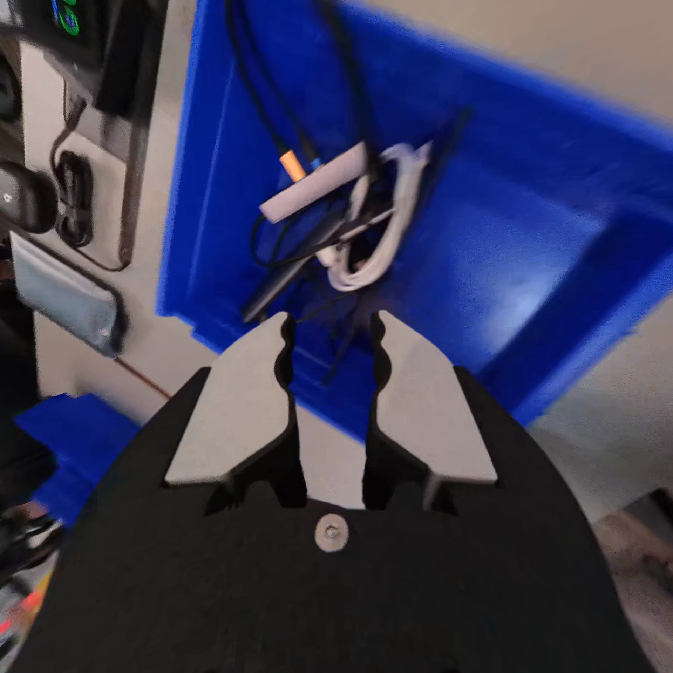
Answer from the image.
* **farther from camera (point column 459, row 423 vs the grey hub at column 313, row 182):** grey hub at column 313, row 182
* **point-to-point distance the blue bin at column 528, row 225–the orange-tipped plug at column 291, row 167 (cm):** 18.7
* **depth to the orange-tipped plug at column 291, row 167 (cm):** 22.5
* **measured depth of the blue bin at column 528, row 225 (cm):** 21.2
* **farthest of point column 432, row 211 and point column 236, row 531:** point column 432, row 211
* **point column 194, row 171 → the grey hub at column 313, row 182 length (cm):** 8.9
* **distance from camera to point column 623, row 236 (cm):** 18.9
